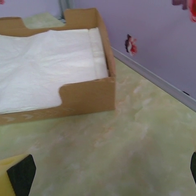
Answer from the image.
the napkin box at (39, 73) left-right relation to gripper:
left
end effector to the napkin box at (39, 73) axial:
0.148 metres
